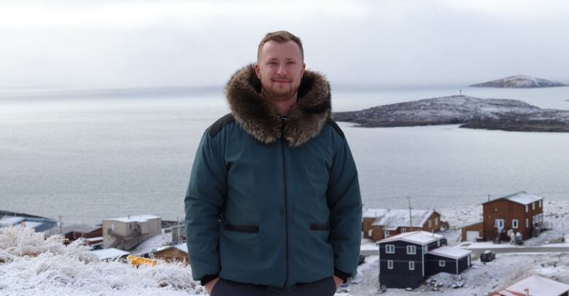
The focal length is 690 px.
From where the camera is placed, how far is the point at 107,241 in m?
28.2

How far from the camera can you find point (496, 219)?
81.6 ft

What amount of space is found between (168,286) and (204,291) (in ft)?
0.81

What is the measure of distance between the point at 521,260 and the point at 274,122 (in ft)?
57.5

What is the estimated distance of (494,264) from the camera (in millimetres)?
18641

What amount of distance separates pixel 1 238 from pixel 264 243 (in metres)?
3.47

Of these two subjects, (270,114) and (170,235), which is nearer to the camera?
(270,114)

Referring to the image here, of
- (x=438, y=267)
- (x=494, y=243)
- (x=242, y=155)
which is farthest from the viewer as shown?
(x=494, y=243)

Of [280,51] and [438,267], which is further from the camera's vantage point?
[438,267]

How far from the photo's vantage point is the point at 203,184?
2.11m

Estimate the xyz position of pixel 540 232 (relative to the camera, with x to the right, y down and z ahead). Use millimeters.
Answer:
(9264, 3044, 24984)

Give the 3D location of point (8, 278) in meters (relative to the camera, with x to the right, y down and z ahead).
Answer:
(-1.58, 0.75, 3.97)

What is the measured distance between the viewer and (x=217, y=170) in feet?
6.93

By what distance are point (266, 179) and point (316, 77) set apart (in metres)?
0.43

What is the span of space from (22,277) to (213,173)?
7.94ft

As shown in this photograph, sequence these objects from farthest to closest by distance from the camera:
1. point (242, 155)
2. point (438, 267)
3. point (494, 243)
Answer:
point (494, 243) → point (438, 267) → point (242, 155)

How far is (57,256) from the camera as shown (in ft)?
14.5

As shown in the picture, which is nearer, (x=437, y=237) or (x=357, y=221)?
(x=357, y=221)

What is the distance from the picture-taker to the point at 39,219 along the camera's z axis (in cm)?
3362

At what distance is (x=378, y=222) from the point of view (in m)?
26.5

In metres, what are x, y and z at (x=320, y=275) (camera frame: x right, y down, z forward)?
(0.11, 0.40, 2.18)

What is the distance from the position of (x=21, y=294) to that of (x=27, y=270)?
0.41 meters

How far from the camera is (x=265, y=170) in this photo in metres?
2.09
